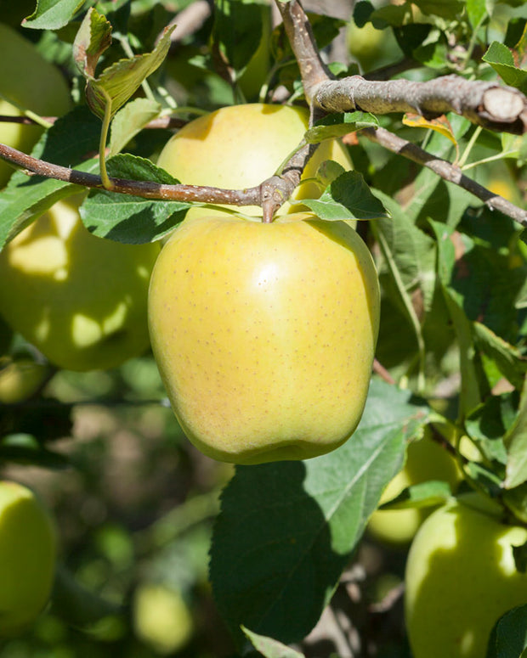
Could you estimate how far the golden yellow apple at <264, 334> is from the camera? A rough figure will do.
32 cm
From this vantage point, how far off is the leaf stem at <104, 142>? A rough figure will do.
31 cm
Please report the distance between the lens and the spot at <232, 279>. A rough figure will do.
32 cm
depth of the spot at <291, 405>
A rough figure will do.
32 cm
Can you tell how far the spot at <442, 5> is from the camera? A rough figure will do.
42 cm
